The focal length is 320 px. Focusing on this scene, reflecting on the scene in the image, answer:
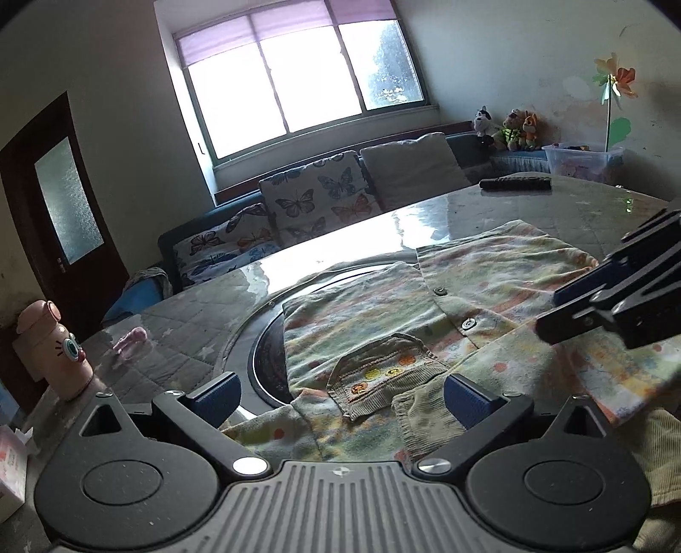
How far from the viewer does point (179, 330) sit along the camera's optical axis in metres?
0.411

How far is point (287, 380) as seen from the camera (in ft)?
0.826

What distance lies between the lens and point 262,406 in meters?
0.239

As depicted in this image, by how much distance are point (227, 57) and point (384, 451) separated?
294.2cm

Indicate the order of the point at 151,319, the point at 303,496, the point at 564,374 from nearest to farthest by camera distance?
1. the point at 303,496
2. the point at 564,374
3. the point at 151,319

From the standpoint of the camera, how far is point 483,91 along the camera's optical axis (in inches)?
70.19

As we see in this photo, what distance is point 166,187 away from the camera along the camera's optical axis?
166.3 cm

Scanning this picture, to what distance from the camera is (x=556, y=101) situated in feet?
4.124

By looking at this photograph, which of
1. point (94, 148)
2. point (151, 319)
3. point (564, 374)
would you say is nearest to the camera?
point (564, 374)

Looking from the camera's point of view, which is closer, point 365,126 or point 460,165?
point 460,165

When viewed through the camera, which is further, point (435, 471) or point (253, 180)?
point (253, 180)

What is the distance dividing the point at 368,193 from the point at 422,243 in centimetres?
142.4

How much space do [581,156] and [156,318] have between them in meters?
1.740

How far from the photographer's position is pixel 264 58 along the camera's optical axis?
80.40 inches

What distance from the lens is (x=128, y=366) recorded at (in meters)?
0.361

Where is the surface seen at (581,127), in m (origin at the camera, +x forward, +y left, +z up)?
(1.185, -1.322, 0.950)

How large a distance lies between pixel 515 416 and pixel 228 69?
9.592 feet

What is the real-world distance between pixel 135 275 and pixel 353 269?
1.626 meters

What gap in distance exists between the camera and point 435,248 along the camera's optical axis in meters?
0.389

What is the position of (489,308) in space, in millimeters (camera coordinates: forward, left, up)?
(253, -126, -8)

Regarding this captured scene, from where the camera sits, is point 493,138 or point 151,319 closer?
point 151,319

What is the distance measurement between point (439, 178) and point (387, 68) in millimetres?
1491

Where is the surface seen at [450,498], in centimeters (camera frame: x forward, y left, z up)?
(4.6, -1.9, -3.6)
